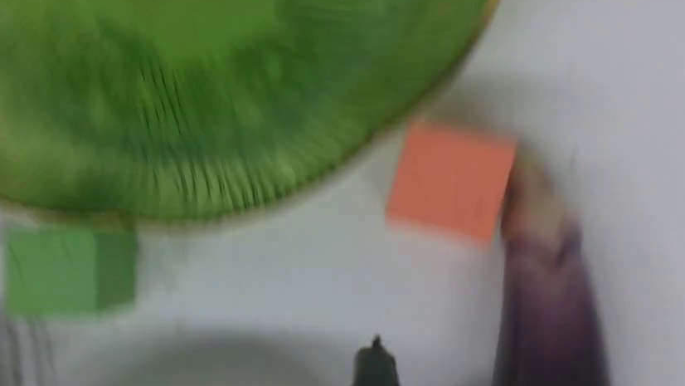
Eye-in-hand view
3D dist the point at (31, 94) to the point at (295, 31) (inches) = 4.0
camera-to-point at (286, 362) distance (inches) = 10.8
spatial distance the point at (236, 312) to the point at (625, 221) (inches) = 5.5
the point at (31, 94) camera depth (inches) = 11.0
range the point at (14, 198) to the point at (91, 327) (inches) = 2.4
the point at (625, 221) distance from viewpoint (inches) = 10.3
